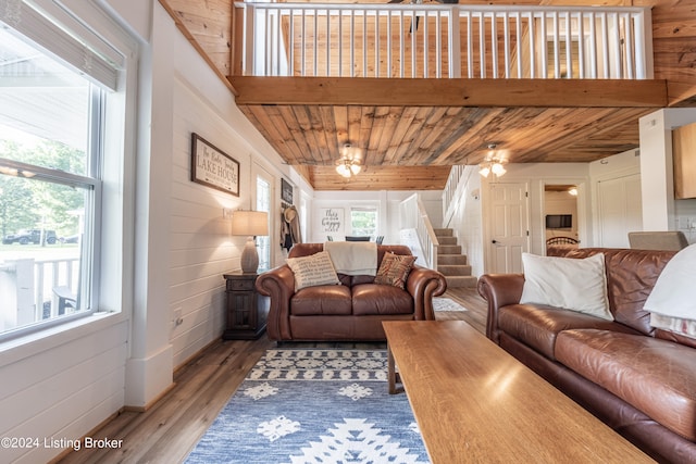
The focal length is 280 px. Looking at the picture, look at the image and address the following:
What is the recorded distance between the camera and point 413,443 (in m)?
1.35

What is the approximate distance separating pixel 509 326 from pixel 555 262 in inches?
24.7

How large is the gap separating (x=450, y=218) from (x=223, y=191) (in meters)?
5.41

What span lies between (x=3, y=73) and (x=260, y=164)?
285 cm

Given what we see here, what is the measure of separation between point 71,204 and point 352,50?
2.61 metres

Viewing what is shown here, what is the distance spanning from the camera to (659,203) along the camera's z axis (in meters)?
3.00

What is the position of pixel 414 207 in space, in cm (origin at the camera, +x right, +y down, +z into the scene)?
(137, -51, 577)

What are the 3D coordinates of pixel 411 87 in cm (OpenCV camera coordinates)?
(62, -141, 275)

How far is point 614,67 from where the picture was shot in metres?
3.15

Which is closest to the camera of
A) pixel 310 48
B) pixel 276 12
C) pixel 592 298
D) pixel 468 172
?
pixel 592 298

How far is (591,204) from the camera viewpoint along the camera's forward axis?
4.99m

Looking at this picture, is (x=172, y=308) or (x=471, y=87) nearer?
(x=172, y=308)

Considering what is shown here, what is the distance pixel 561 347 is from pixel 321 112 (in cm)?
278

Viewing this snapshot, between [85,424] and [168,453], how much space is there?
0.47 m

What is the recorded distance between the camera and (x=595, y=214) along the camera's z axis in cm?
491

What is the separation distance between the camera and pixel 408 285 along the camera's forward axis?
281cm

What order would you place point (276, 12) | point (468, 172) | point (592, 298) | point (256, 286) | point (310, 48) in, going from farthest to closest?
1. point (468, 172)
2. point (310, 48)
3. point (276, 12)
4. point (256, 286)
5. point (592, 298)

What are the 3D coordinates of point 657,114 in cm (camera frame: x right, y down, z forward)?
(320, -121, 291)

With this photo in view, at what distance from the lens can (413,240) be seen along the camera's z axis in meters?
5.67

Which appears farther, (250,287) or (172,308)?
(250,287)

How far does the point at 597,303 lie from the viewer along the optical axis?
6.27 ft

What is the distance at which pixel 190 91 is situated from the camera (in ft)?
7.39
